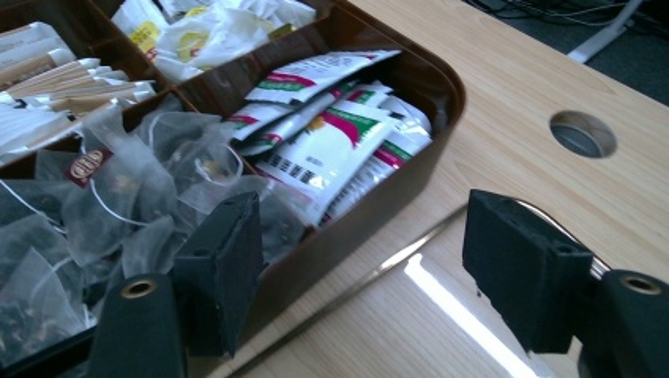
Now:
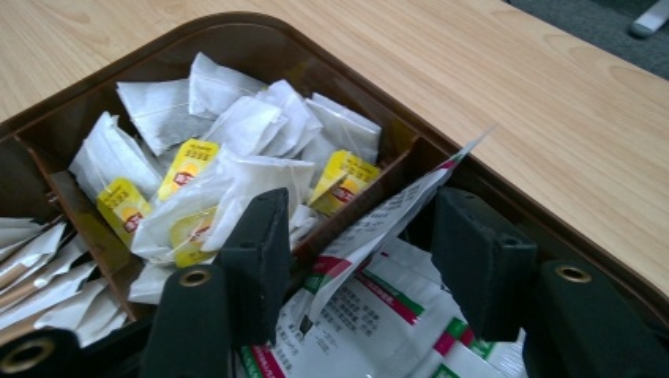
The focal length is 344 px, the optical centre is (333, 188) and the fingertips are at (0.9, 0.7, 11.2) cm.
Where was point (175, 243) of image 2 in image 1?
[182, 54]
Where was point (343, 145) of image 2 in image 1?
[291, 22]
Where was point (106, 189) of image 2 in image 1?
[136, 30]
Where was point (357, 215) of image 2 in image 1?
[297, 55]
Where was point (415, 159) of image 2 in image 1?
[334, 25]
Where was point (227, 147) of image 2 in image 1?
[219, 2]
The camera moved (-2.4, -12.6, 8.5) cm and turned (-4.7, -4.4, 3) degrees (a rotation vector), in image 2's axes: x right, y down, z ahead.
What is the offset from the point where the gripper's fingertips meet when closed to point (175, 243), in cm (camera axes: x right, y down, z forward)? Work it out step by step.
Match in image 1: (182, 54)
Lens distortion: small
With the camera's turn undone = (182, 54) rotated by (4.7, 4.4, -3) degrees = (200, 33)
Disparity in y = 33 − 243 = -210 px
Pixels from centre = 33 − 188 = -155 px
Depth = (focal length × move down − pixels from centre × move ahead) / disparity = (344 × (-12.6) − (-155) × 8.5) / (-210) = (-4334.4 − (-1317.5)) / (-210) = -3016.9 / (-210) = 14.4 cm
Right of the camera = (x − centre x) × depth / focal length = (175 − 333) × 14.4 / 344 = -6.6 cm
Down from the camera = (y − centre y) × depth / focal length = (243 − 188) × 14.4 / 344 = 2.3 cm
From the fingertips = (right, down, depth) − fingertips = (-6.6, 2.3, 14.4) − (0.9, 0.7, 11.2) = (-7.5, 1.6, 3.2) cm
Would the fingertips close on that exact spot? no
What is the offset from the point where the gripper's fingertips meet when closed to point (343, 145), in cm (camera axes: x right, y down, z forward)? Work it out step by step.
Match in image 1: (291, 22)
Lens distortion: small
With the camera's turn undone = (291, 22) rotated by (4.7, 4.4, -3) degrees = (307, -11)
Disparity in y = -11 − 145 = -156 px
Pixels from centre = -11 − 188 = -199 px
Depth = (focal length × move down − pixels from centre × move ahead) / disparity = (344 × (-12.6) − (-199) × 8.5) / (-156) = (-4334.4 − (-1691.5)) / (-156) = -2642.9 / (-156) = 16.9 cm
Right of the camera = (x − centre x) × depth / focal length = (343 − 333) × 16.9 / 344 = 0.5 cm
Down from the camera = (y − centre y) × depth / focal length = (145 − 188) × 16.9 / 344 = -2.1 cm
From the fingertips = (right, down, depth) − fingertips = (0.5, -2.1, 16.9) − (0.9, 0.7, 11.2) = (-0.4, -2.8, 5.7) cm
Would the fingertips close on that exact spot? no
